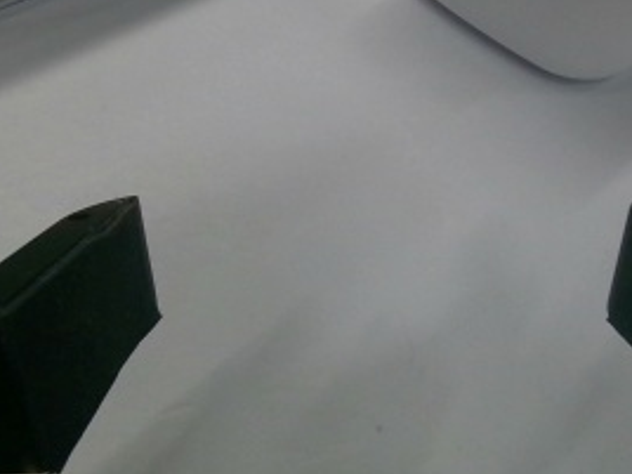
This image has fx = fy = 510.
Which object, the point at x=527, y=387 or the point at x=147, y=140, has more distance to the camera? point at x=147, y=140
Which is nearer in depth, the point at x=293, y=180 or the point at x=557, y=79? point at x=293, y=180
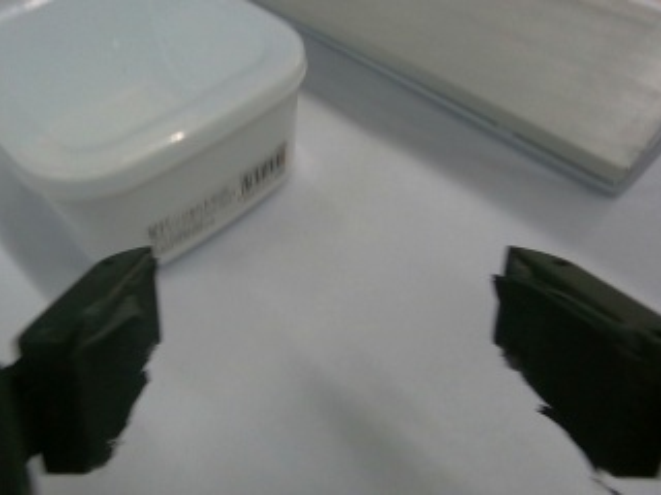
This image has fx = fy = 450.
Which object, the point at x=255, y=357 or the point at x=529, y=79, has more distance to the camera? point at x=529, y=79
Which is nearer in depth, the point at x=597, y=232 or the point at x=430, y=339? point at x=430, y=339
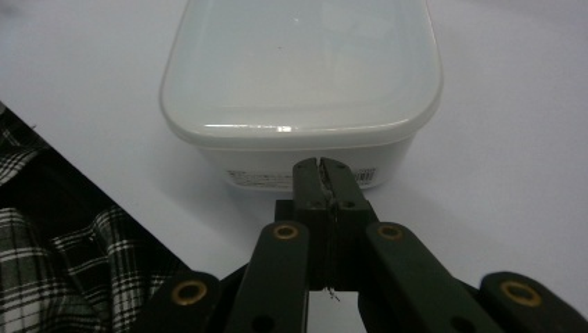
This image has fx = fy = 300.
Which object, the point at x=486, y=265 or the point at x=101, y=81, has more distance to the camera? point at x=101, y=81
Which is nearer in depth, the point at x=451, y=46 or the point at x=476, y=225? point at x=476, y=225
